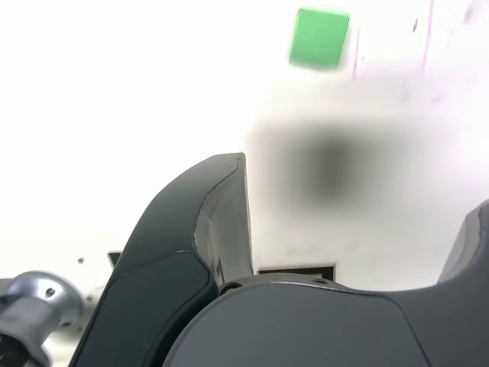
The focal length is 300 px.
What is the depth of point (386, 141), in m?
0.303
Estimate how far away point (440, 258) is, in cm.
35.9
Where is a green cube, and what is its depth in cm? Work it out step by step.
Location: (319, 32)
Endpoints: (294, 34), (343, 44)
Apparent size = √((343 - 294)² + (44 - 34)²) = 50 px
True size ≈ 3.9 cm
Distance from the camera = focal length · true size / apparent size = 300 · 3.9 / 50 = 23.4 cm
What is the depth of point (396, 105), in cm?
28.8
